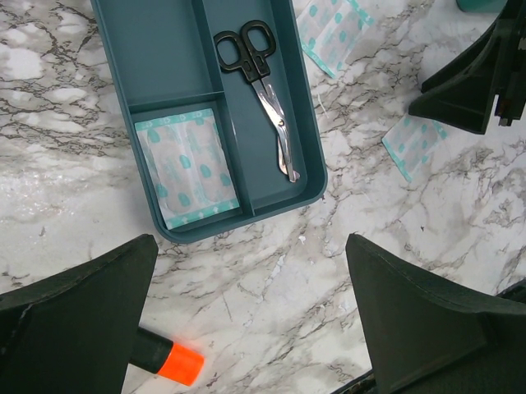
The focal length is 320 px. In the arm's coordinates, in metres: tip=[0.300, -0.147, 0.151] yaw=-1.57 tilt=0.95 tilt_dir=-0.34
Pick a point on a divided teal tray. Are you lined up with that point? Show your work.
Divided teal tray: at (158, 41)
Spot straight below the gripper: (189, 223)
Gap right in the picture ≈ -0.027 m
Gap up in the picture ≈ 0.147 m
Picture right, in the arm's axes = (cos(yaw), sin(yaw)) = (cos(-1.57), sin(-1.57)) = (0.001, -1.000)
Picture up, in the arm's axes = (-sin(yaw), cos(yaw)) = (1.000, 0.001)
Move = gap right × picture right + gap up × picture up = -0.027 × (0.001, -1.000) + 0.147 × (1.000, 0.001) = (0.147, 0.027) m
New position = tip + move = (0.300, -0.147) + (0.147, 0.027) = (0.447, -0.120) m
Length of the move = √(0.147² + 0.027²) = 0.149 m
Lined up (within 0.02 m)? 0.149 ≥ 0.02, so no
